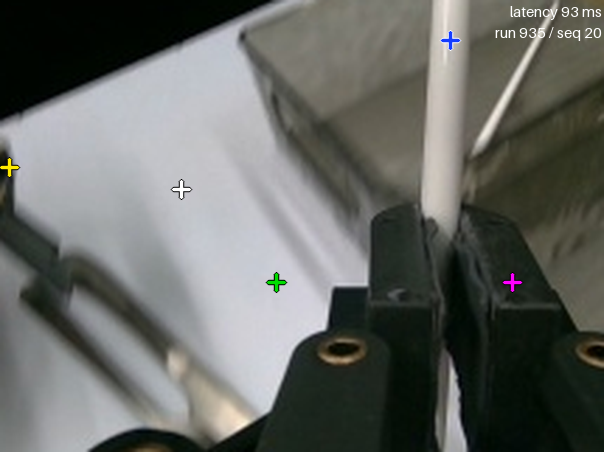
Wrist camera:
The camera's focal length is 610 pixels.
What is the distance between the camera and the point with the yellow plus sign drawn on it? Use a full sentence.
Along the camera's viewing axis, the point with the yellow plus sign drawn on it is 273mm out.
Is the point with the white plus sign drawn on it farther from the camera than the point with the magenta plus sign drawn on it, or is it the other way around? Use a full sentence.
Of the point with the white plus sign drawn on it and the point with the magenta plus sign drawn on it, the one with the larger depth is the point with the white plus sign drawn on it.
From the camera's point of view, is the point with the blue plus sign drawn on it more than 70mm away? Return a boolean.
true
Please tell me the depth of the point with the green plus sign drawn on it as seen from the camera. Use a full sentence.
Looking through the camera, the point with the green plus sign drawn on it is about 315mm away.
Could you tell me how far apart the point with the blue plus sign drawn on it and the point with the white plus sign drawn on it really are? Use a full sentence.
The 3D distance between the point with the blue plus sign drawn on it and the point with the white plus sign drawn on it comes to 304mm.
